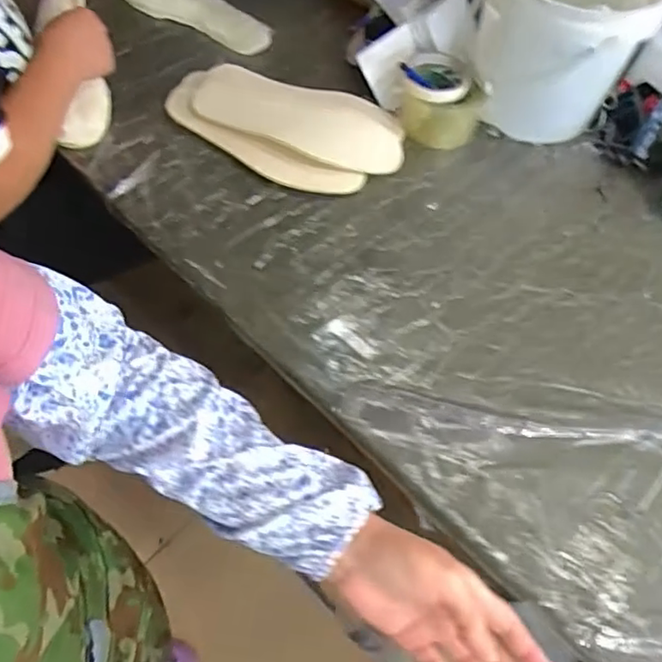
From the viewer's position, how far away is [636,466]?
583 mm

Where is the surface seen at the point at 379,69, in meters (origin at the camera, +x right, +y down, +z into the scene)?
(0.066, -0.355, 0.794)

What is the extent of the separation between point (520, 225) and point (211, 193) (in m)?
0.378

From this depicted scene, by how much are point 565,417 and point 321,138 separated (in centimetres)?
42.1

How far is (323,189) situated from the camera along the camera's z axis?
726 mm

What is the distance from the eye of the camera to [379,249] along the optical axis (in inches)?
26.99

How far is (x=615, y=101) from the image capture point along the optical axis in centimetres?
80.2

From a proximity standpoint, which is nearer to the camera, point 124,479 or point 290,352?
point 290,352

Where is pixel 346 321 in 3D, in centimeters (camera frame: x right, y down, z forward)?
(1.7, -1.1, 63.8)

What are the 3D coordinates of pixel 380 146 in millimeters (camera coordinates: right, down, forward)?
(62, -232, 742)

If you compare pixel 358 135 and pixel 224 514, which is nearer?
pixel 224 514

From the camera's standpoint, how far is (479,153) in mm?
787

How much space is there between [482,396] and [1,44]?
24.66 inches

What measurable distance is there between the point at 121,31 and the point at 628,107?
2.424 ft

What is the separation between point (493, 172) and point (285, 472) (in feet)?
1.763

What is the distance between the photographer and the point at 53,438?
376 millimetres

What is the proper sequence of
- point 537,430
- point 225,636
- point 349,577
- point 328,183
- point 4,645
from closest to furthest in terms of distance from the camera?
point 4,645 < point 349,577 < point 537,430 < point 328,183 < point 225,636

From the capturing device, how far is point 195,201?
0.699m

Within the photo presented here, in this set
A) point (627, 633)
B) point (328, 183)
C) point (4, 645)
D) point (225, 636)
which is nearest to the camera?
point (4, 645)

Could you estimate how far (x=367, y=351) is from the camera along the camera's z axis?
2.035 feet

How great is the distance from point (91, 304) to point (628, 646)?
0.486 m

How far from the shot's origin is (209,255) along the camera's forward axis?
26.26 inches
